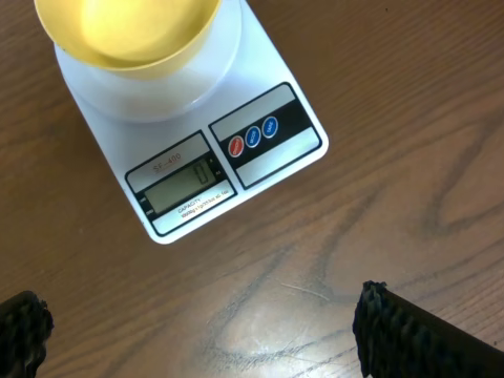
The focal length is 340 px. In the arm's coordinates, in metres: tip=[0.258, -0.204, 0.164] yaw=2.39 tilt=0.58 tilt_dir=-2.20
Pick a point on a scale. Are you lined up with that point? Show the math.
Scale: at (207, 131)
Spot straight below the gripper: (217, 258)
Error right in the picture ≈ -0.007 m
Error up in the picture ≈ 0.094 m
Picture right, in the arm's axes = (cos(yaw), sin(yaw)) = (cos(2.39), sin(2.39)) = (-0.731, 0.683)
Picture up, in the arm's axes = (-sin(yaw), cos(yaw)) = (-0.683, -0.731)
Move = error right · picture right + error up · picture up = -0.007 · (-0.731, 0.683) + 0.094 · (-0.683, -0.731) = (-0.059, -0.073) m
New position = tip + move = (0.258, -0.204) + (-0.059, -0.073) = (0.199, -0.277) m
Length of the move = √((-0.059)² + (-0.073)²) = 0.094 m
Lined up (within 0.02 m)? 0.094 ≥ 0.02, so no
